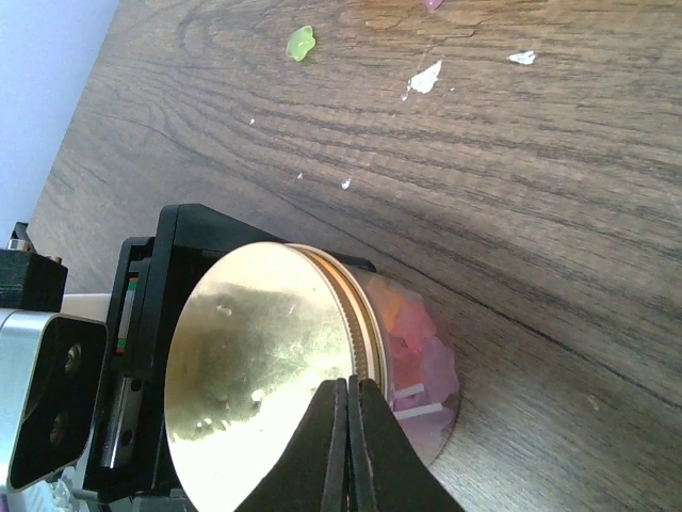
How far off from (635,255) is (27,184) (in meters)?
0.685

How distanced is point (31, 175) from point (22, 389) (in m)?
0.590

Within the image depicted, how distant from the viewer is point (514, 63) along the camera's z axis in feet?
0.531

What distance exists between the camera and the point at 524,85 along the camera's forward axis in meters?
0.157

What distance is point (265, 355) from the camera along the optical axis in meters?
0.139

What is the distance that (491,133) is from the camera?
0.528 ft

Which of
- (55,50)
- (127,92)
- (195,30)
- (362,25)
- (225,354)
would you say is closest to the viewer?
(225,354)

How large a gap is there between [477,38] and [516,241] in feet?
0.299

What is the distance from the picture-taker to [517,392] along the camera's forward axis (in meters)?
0.135

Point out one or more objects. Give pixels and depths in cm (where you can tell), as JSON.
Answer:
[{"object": "round gold lid", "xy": [268, 373], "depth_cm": 13.7}, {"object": "jar", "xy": [437, 400]}, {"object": "green scrap", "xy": [301, 44], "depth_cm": 24.8}]

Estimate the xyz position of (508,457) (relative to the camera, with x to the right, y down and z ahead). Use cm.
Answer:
(5.5, 6.5, 13.2)

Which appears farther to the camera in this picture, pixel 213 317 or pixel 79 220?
pixel 79 220

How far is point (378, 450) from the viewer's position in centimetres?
6.3

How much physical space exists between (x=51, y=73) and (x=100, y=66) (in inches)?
3.78

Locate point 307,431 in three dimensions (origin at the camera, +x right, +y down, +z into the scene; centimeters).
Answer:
(-0.5, 2.9, 6.9)

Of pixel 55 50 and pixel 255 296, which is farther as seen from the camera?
pixel 55 50

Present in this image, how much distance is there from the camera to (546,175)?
0.475 ft

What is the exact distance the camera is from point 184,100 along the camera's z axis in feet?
1.101
